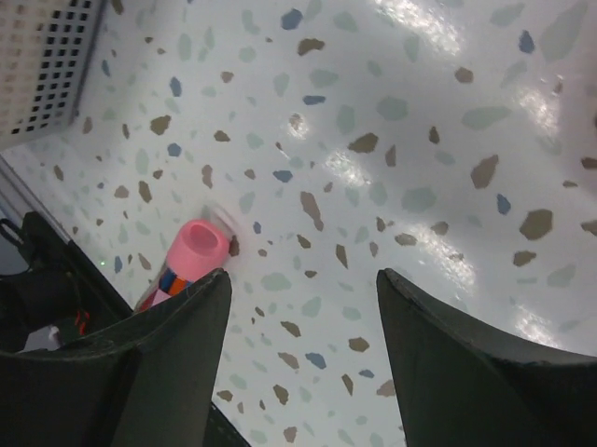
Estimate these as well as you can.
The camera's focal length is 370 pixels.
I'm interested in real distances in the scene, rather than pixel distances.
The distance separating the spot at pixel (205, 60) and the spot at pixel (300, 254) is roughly 0.17 m.
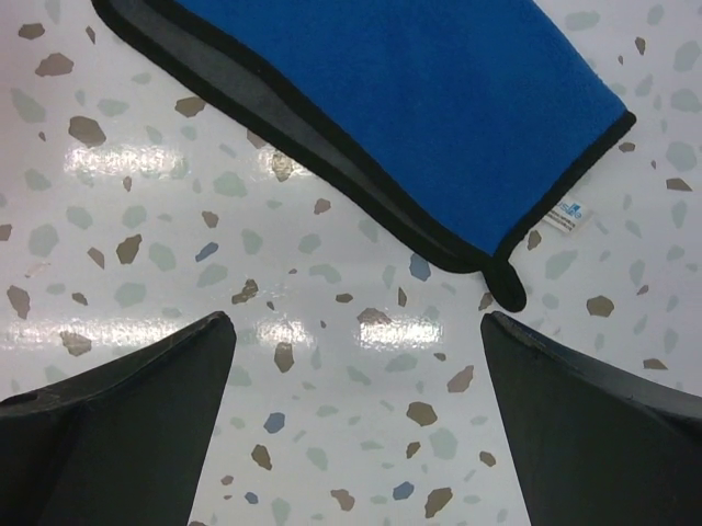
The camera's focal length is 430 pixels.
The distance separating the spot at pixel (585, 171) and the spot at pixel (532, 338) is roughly 0.15 m.
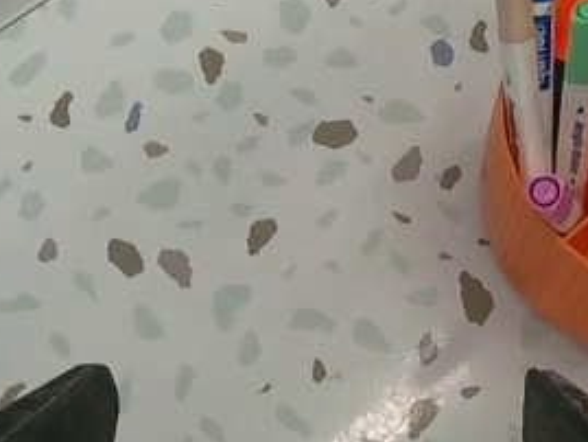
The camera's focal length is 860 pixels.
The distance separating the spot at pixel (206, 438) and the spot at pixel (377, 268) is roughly 0.10 m.
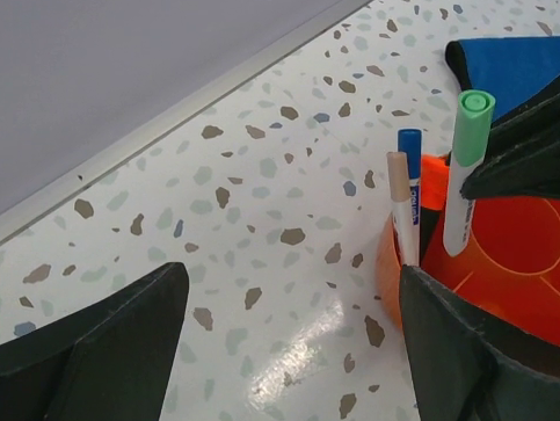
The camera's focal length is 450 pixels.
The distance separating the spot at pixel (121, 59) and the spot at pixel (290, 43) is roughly 0.19 m.
